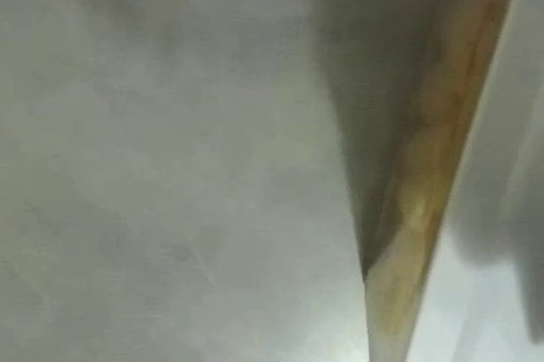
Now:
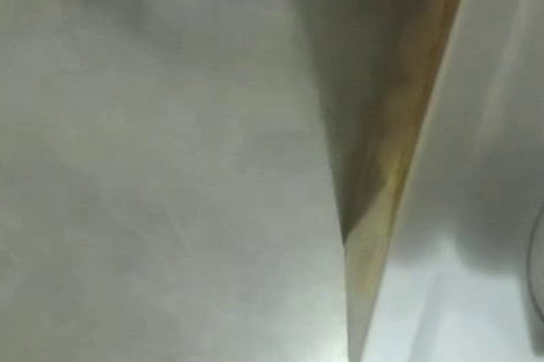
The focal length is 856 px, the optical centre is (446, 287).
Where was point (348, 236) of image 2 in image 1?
[368, 273]
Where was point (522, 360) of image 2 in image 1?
out of view
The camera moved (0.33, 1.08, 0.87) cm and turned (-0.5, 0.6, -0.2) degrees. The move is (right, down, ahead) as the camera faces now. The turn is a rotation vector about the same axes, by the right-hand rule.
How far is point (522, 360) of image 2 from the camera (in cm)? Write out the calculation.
Match in image 1: out of view, so can't triangulate
Depth by eye ~ 18.5 cm
